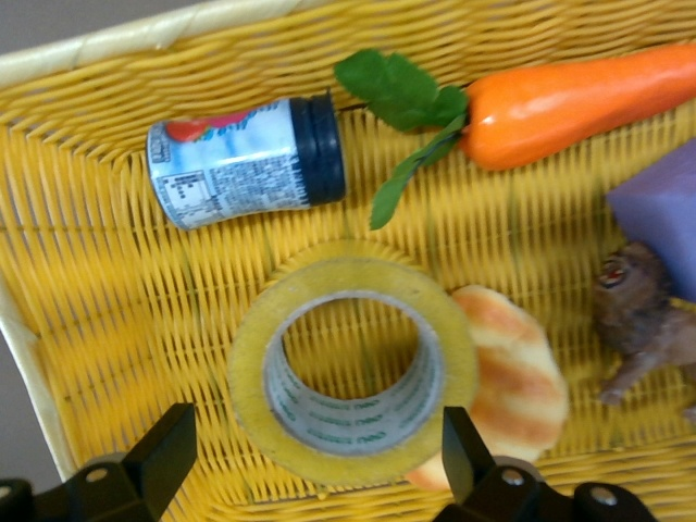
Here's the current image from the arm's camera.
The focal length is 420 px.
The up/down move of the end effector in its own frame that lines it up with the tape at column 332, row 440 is 3.4 centimetres down.
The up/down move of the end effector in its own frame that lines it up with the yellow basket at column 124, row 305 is 3.0 centimetres up.
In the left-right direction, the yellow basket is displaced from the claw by 10.8 centimetres to the left.
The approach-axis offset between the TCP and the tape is 4.1 centimetres.
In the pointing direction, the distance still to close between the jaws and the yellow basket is 6.2 centimetres.
